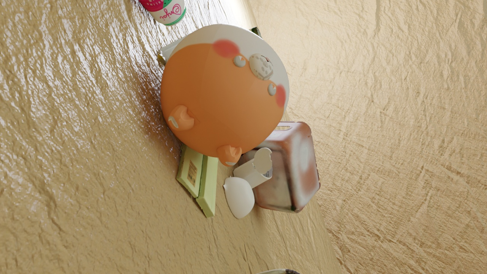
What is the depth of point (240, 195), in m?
0.916
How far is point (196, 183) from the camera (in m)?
0.762
